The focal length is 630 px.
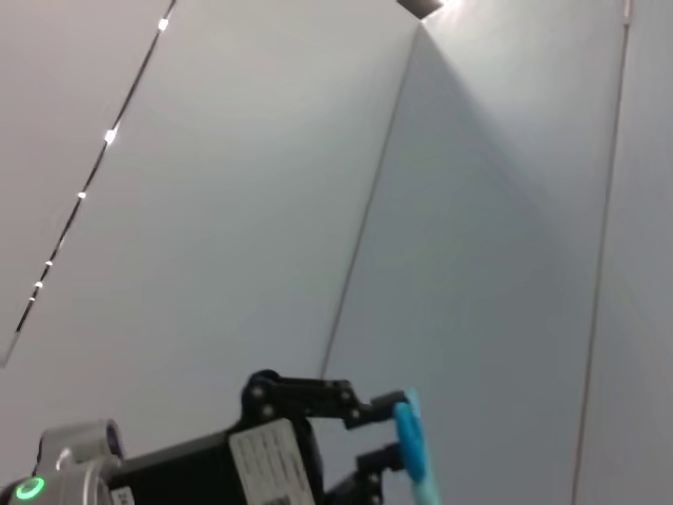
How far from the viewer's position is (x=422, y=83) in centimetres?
101.5

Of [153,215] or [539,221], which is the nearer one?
[539,221]

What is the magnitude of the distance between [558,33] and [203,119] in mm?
466

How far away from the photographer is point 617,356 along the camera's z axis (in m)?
0.549

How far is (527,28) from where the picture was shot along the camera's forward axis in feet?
2.778

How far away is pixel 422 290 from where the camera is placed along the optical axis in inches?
31.76

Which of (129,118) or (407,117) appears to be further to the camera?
(407,117)

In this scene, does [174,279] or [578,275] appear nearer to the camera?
[578,275]

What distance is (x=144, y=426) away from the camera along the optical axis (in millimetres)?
755

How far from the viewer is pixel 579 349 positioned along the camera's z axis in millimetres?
581

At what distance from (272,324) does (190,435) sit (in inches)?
7.02

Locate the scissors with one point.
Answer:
[411, 446]

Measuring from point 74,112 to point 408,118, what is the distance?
0.489 m

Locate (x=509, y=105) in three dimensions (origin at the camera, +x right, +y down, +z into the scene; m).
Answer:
(0.210, -0.188, 0.813)

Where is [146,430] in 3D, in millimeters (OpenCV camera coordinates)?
(-232, 208, 755)

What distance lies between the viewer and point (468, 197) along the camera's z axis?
0.806m

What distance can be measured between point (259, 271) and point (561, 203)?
40.7cm

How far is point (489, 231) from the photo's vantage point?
2.456 feet
